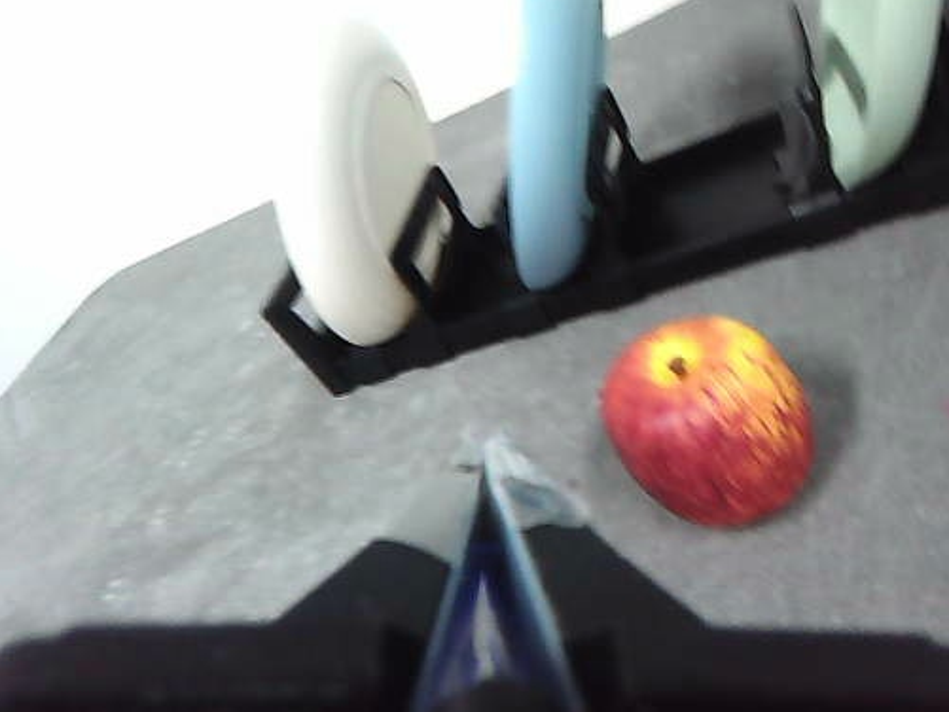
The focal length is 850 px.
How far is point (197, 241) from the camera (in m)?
1.01
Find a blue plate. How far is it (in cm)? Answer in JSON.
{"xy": [559, 84], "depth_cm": 36.4}
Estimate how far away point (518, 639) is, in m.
0.10
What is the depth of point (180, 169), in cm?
95.4
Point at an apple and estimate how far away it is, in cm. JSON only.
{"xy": [703, 406], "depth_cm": 29.1}
